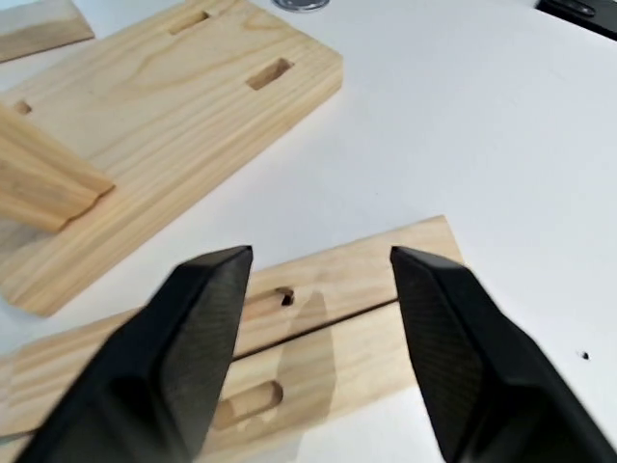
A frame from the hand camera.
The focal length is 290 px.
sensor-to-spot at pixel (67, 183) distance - 0.127 m
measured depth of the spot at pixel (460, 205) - 0.184 m
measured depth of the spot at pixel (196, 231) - 0.169 m
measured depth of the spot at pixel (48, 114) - 0.171 m
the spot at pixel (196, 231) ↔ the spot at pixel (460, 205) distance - 0.162 m
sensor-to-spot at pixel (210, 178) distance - 0.174 m
